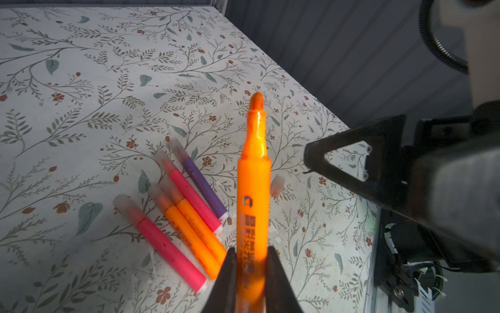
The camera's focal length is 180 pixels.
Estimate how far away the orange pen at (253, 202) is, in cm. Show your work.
True size ≈ 1.4 cm
Edges: (237, 202), (269, 203)
Apparent size = √((269 - 237)² + (203 - 202)²) = 32 px
Distance from the camera = focal length × true size / apparent size = 180 × 1.4 / 32 = 7.9 cm
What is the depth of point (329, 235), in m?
0.301
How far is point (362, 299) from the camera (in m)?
0.266
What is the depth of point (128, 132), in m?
0.253
